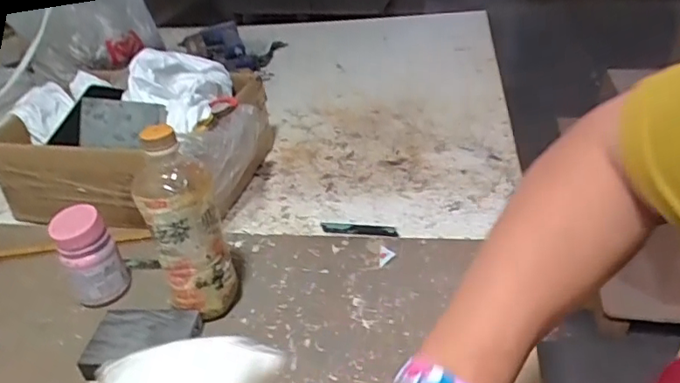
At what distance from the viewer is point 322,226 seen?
2.376 feet

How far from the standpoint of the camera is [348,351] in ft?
1.737

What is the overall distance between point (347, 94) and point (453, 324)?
0.804 m

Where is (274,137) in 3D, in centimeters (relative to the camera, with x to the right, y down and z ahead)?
(-11.1, -9.0, 93.6)

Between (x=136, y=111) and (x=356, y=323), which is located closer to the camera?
(x=356, y=323)

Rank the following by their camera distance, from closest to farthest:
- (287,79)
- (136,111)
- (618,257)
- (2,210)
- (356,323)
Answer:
1. (618,257)
2. (356,323)
3. (136,111)
4. (2,210)
5. (287,79)

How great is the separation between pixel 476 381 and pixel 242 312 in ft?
1.102

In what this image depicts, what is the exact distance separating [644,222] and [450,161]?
0.482 metres

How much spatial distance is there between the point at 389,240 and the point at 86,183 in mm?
397

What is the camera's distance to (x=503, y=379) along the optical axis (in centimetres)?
30.3

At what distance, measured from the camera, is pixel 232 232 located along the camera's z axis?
0.731 meters

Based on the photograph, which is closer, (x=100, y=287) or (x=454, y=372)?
(x=454, y=372)

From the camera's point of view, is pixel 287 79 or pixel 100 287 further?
pixel 287 79

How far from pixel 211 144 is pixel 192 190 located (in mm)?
153

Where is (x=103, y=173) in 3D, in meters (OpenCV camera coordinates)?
(-0.301, -0.023, 0.709)

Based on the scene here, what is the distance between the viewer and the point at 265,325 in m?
0.570

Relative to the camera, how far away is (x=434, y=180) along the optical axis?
782mm

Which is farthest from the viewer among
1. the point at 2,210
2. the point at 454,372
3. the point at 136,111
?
the point at 2,210

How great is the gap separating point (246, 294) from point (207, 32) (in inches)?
33.21

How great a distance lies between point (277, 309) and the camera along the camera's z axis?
1.935 ft

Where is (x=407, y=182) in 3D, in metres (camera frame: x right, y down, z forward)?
(0.096, -0.013, 0.790)

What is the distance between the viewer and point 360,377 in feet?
1.658

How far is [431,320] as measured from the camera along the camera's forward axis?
55.1cm
